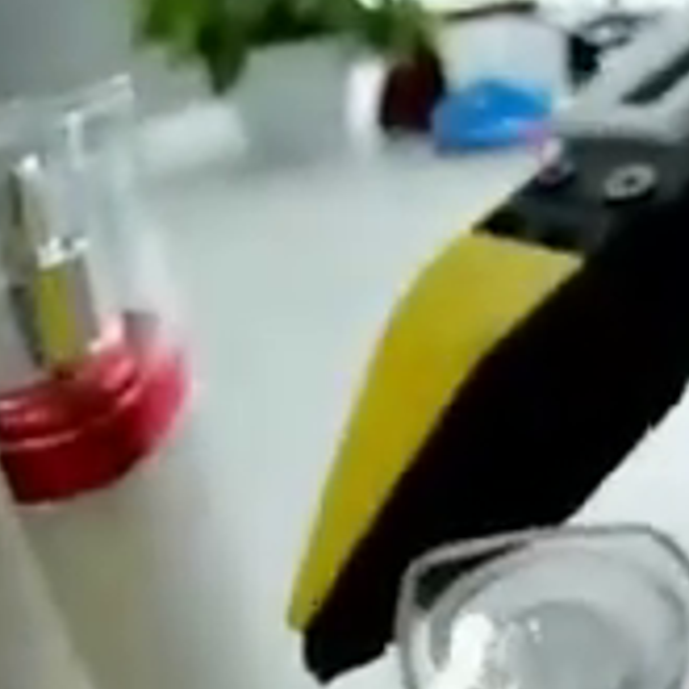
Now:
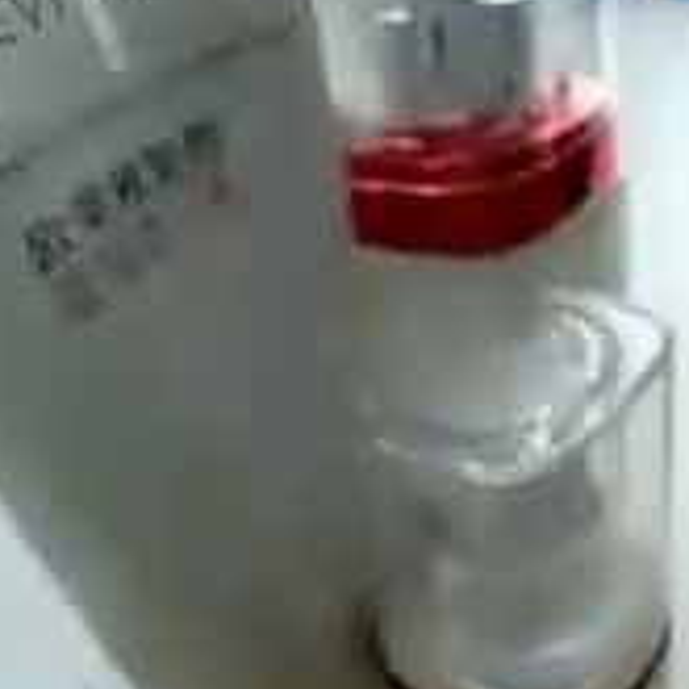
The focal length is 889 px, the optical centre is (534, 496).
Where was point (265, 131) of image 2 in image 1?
out of view
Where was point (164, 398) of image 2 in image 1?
out of view
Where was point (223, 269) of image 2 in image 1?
out of view
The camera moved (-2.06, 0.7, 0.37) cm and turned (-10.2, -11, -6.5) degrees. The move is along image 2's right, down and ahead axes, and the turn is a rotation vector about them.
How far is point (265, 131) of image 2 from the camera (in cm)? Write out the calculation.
Match in image 1: out of view, so can't triangulate
Depth ≈ 7.3 cm
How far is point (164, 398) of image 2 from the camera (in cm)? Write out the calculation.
Match in image 1: out of view, so can't triangulate
Depth ≈ 6.9 cm
